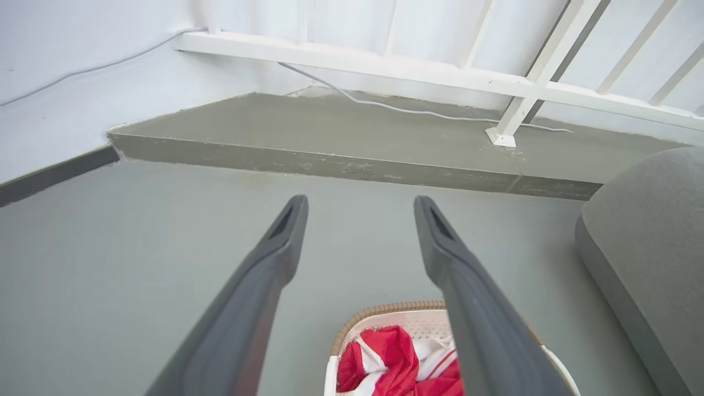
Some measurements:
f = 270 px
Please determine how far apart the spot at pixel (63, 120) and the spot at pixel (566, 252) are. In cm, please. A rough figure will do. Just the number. 115
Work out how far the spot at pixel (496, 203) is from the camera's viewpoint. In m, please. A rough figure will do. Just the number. 0.71
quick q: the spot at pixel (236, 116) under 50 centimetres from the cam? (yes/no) no
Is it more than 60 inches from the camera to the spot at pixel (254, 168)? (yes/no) no
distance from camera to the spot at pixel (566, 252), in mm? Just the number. 630
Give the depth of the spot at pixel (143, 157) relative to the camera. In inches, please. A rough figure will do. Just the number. 25
